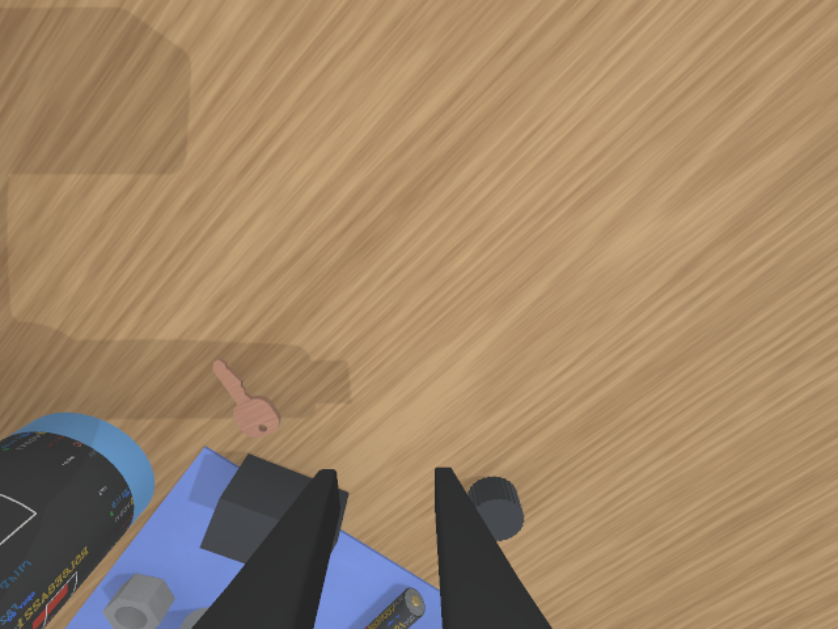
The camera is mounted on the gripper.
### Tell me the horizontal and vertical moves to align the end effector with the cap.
Aligning the claw with the cap in the tool frame takes 5 centimetres to the right and 5 centimetres down.

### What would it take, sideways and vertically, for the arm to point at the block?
To line the gripper up with the block, it should move 6 centimetres to the left and 4 centimetres down.

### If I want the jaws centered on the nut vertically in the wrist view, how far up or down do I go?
In the end effector frame, the vertical misalignment between the approach axis and the nut is 12 centimetres down.

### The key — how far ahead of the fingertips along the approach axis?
Moving straight along its axis, the tool tip reaches the level of the key after 6 centimetres.

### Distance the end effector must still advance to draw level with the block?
The forward offset of the block from the gripper's fingertips along the approach axis is 3 centimetres.

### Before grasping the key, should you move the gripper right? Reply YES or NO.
NO

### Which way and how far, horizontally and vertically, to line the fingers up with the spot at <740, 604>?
To line the gripper up with the spot at <740, 604>, it should move 19 centimetres to the right and 13 centimetres down.

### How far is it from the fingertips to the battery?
The gap from the gripper tips to the battery is around 13 centimetres.

